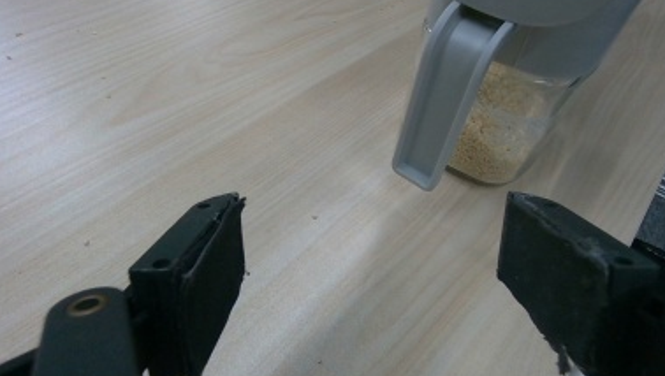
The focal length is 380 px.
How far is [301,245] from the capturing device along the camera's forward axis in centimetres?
16.8

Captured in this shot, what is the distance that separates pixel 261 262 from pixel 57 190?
10.3cm

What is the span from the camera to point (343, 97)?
9.11 inches

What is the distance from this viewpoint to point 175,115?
0.214m

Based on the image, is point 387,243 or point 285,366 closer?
point 285,366

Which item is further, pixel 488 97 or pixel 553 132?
pixel 553 132

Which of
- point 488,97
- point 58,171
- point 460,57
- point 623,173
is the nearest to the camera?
point 460,57

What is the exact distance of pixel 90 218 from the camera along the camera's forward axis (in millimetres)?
170

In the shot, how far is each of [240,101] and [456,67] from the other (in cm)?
13.5

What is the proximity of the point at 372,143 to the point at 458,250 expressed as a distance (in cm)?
7.4

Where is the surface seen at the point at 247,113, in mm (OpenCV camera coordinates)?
(-48, -42, 218)

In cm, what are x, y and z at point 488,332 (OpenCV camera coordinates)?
(6.1, 5.7, 14.8)

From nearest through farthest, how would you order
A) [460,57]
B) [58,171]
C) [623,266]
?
[623,266], [460,57], [58,171]

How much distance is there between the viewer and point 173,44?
0.255 m

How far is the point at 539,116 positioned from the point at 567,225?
0.098 m

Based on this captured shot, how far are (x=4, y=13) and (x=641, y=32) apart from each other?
1.571 ft

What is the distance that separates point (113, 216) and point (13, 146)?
7.3 cm

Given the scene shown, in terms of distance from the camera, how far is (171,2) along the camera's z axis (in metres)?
0.289

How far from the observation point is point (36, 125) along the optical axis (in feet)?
0.662

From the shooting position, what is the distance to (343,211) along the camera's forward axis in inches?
7.08

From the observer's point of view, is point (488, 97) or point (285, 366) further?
point (488, 97)

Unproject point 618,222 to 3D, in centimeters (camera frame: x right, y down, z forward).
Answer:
(14.2, 1.7, 18.4)

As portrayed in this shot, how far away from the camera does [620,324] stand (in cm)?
6.6
